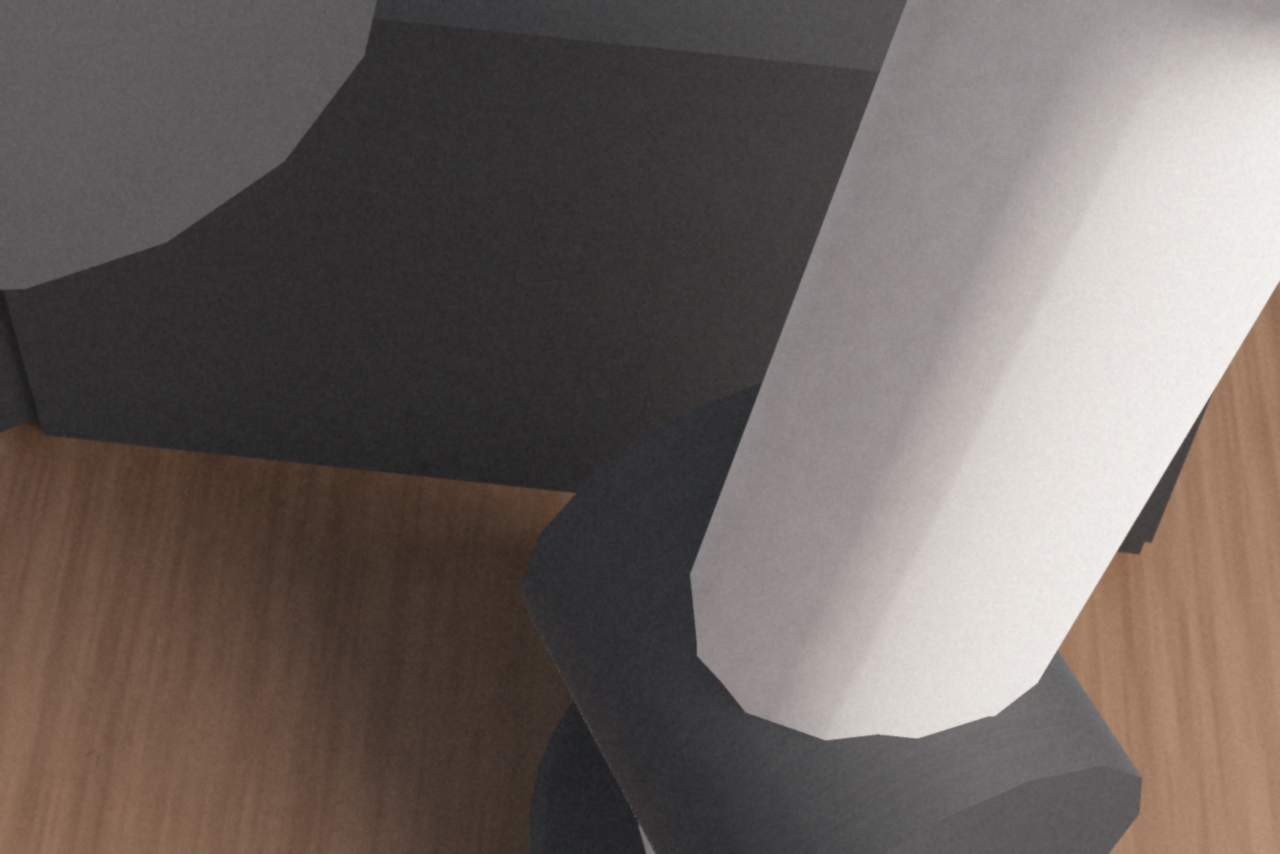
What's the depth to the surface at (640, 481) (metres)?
0.531 meters

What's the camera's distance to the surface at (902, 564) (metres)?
0.449 meters

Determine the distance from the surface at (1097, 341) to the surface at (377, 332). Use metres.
0.285 meters

